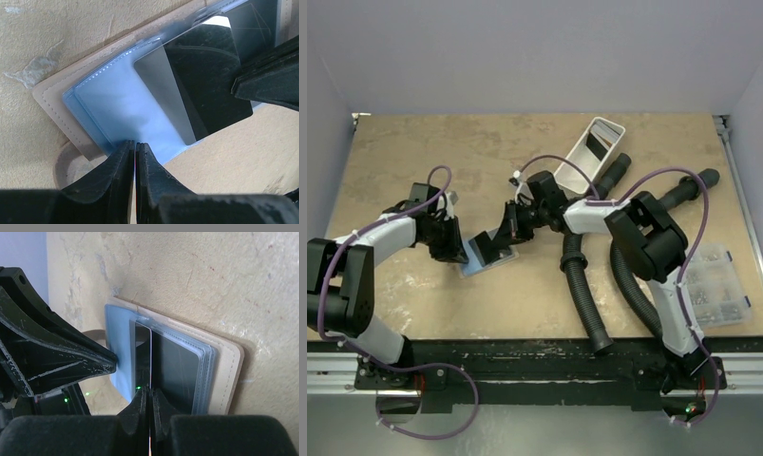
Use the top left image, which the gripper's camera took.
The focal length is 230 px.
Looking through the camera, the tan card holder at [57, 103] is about 5 inches away.
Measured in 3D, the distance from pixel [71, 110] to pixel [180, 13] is 3 inches.
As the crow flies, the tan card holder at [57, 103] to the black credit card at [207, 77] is 3 inches.
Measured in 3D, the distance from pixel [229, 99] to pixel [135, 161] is 3 inches.
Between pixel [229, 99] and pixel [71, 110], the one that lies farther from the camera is pixel [229, 99].
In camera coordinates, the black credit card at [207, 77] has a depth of 6 inches.
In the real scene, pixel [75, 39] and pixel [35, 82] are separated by 1 inch, point to point.
